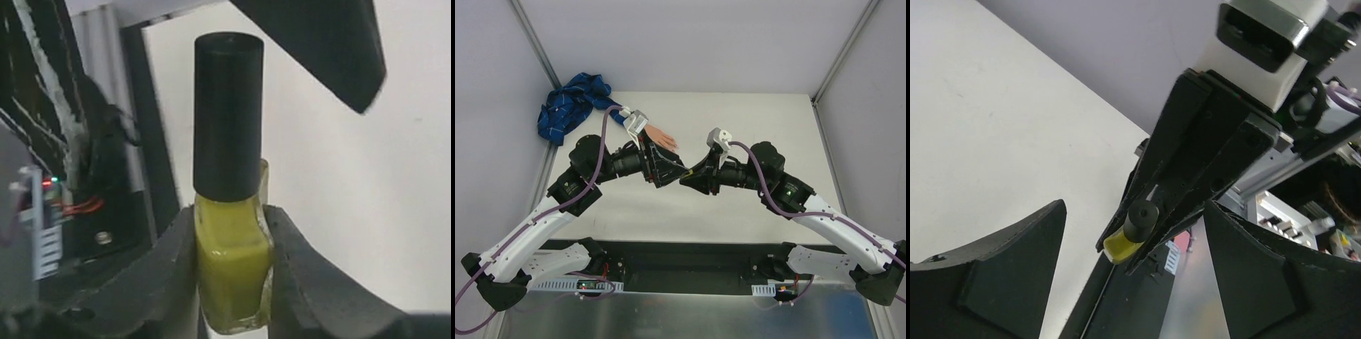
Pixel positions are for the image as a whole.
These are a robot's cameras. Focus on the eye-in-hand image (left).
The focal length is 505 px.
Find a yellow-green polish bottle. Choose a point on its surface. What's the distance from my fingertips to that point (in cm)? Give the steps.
Where the fingertips would meet: pixel (234, 220), depth ≈ 14.9 cm
Yellow-green polish bottle: pixel (232, 263), depth ≈ 11.1 cm
Ahead = object depth - fingertip depth = 11.1 - 14.9 = -3.8 cm
Right of the fingertips ≈ 0.0 cm
Down from the fingertips ≈ 0.5 cm
Distance = sqrt(ahead^2 + right^2 + down^2) = sqrt((-3.8)^2 + 0.0^2 + 0.5^2) = 3.8 cm
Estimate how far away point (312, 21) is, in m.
0.145
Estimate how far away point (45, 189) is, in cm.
58.5
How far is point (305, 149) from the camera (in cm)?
54.8
